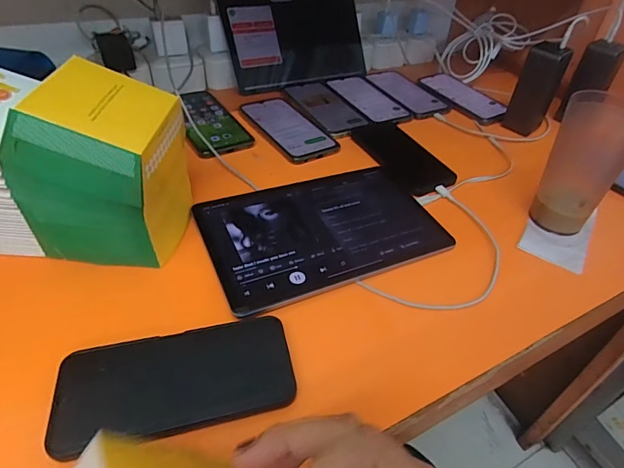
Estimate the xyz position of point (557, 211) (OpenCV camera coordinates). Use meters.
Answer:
(0.283, -0.026, 0.459)

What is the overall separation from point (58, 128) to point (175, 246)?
150mm

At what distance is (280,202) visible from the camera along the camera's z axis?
19.06 inches

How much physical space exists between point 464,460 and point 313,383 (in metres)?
0.977

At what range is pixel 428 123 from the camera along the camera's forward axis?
65.9 cm

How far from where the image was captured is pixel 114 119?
342 millimetres

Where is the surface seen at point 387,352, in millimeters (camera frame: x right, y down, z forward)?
(65, 100, 349)

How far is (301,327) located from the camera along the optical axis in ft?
1.192

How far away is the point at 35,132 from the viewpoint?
0.321m

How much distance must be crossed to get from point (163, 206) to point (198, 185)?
0.334ft

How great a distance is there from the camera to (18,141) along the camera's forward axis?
0.324 m

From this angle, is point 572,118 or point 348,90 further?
point 348,90

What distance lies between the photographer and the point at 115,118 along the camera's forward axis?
0.342 m

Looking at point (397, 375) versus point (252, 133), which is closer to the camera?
point (397, 375)

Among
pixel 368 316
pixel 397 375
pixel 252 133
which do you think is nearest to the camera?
pixel 397 375

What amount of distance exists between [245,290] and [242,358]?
6.7 cm

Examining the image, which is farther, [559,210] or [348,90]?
[348,90]

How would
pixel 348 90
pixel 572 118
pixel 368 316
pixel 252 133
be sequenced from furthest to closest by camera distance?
pixel 348 90 > pixel 252 133 > pixel 572 118 > pixel 368 316

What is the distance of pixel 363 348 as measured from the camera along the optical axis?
1.151 feet

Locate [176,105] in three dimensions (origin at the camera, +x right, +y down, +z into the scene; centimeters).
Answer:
(-12.0, -11.5, 38.4)

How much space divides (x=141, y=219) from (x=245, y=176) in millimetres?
175

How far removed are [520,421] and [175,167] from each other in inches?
45.11

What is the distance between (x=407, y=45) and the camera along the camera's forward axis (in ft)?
2.720
